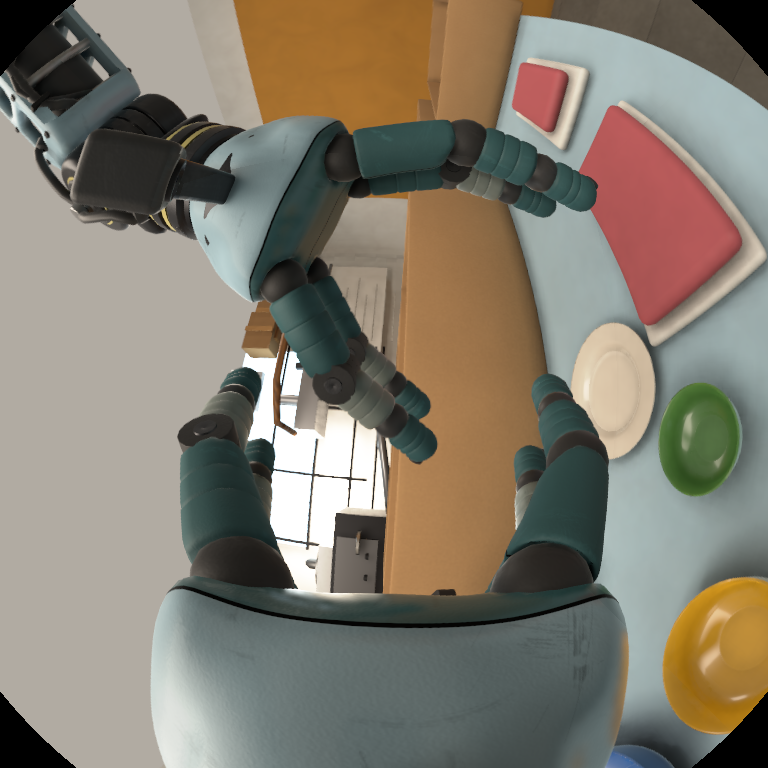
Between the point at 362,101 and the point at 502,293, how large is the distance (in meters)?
2.710

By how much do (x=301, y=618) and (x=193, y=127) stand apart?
6.50 inches

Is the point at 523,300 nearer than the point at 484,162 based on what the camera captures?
No

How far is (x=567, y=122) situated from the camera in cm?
29.7

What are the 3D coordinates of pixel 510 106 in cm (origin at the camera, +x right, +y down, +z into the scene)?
(36.2, -79.5, 52.6)

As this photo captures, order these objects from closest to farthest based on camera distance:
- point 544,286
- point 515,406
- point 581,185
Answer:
point 581,185, point 515,406, point 544,286

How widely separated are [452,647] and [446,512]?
1.469 ft

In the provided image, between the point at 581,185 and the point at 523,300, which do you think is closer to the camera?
the point at 581,185

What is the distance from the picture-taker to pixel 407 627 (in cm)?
2.6

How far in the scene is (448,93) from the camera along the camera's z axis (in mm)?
576

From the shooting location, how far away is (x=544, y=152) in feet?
1.405

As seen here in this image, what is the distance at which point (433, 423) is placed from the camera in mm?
475

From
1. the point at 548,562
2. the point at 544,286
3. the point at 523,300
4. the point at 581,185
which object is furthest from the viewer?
the point at 523,300

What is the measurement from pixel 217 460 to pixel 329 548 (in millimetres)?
2355

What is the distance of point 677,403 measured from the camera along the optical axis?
6.97 inches

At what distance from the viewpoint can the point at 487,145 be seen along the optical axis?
0.242ft

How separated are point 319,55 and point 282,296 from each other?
3021 millimetres

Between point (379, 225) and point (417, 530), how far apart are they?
12.734ft

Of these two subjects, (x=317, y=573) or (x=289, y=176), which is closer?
(x=289, y=176)

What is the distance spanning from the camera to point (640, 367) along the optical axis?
250 millimetres

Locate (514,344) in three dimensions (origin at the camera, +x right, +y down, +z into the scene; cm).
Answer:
(24.8, -7.5, 52.3)

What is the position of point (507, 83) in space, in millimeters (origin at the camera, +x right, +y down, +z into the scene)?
(368, -895, 498)

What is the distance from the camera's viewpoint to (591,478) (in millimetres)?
52
